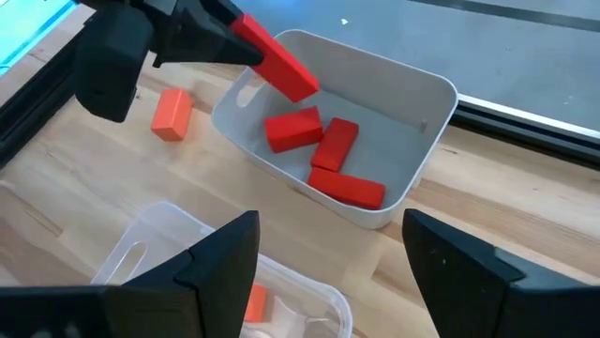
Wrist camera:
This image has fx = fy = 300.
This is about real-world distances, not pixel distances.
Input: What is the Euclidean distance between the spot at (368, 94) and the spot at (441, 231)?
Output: Around 27.9 cm.
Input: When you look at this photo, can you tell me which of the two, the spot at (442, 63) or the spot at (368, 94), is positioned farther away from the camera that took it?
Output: The spot at (442, 63) is further.
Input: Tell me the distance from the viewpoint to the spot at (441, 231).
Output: About 8.5 cm from the camera.
